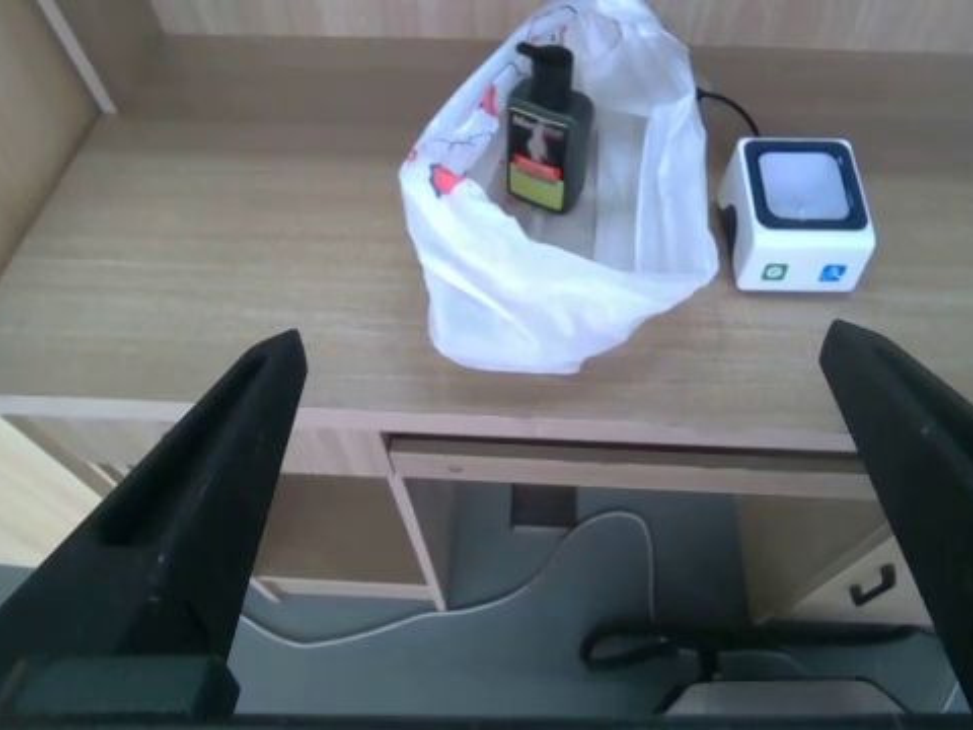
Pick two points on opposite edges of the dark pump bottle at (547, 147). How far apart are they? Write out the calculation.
Actual size ≈ 13.2 cm
Edges: (542, 206), (557, 45)
Apparent size = sqrt((557 - 542)^2 + (206 - 45)^2) = 162 px
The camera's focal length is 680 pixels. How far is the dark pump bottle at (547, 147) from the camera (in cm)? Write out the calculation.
Distance from the camera = focal length * actual size / apparent size = 680 * 13.2 / 162 = 55.4 cm
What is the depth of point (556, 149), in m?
0.539
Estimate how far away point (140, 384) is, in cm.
49.6
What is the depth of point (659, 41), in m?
0.581
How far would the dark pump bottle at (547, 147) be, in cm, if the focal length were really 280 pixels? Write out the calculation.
Distance from the camera = focal length * actual size / apparent size = 280 * 13.2 / 162 = 22.8 cm
